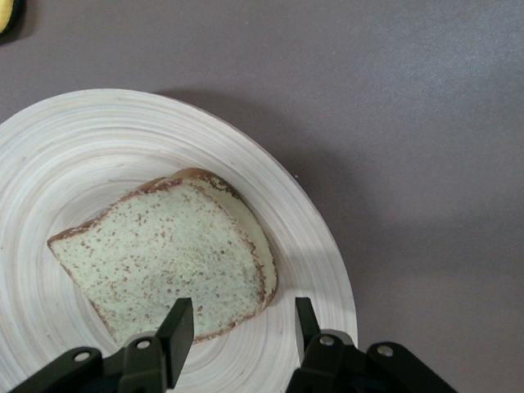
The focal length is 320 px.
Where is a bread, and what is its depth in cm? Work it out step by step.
Pixel: (181, 237)
Edge pixels: (129, 192), (212, 336)
Apparent size = √((212 − 129)² + (336 − 192)²) = 166 px
True size ≈ 10.6 cm
Distance = focal length × true size / apparent size = 320 × 10.6 / 166 = 20.4 cm
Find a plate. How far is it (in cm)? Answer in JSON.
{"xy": [77, 149], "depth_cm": 20.4}
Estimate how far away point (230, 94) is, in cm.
20.8
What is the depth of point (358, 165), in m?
0.200
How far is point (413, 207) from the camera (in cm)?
19.8
